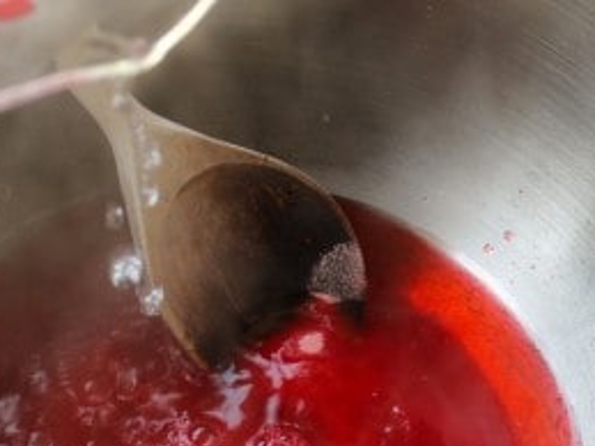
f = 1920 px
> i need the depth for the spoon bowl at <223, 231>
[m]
0.463m
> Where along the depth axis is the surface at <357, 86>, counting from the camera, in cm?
47.6cm
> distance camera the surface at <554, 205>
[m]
0.467m
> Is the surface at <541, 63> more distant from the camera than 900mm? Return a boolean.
False
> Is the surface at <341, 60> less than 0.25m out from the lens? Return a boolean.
False
